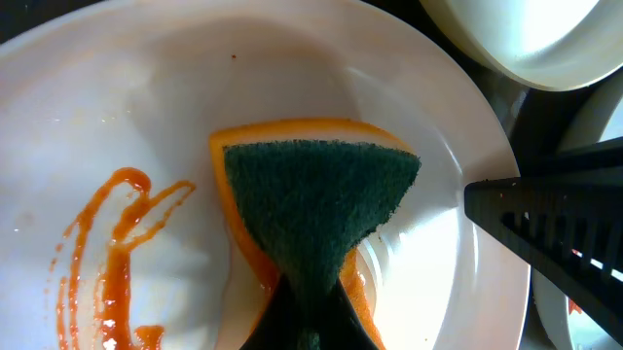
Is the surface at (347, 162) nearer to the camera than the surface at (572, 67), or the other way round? The surface at (347, 162).
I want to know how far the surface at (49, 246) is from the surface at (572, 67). 200 millimetres.
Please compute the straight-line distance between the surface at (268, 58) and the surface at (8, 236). 75 millimetres.
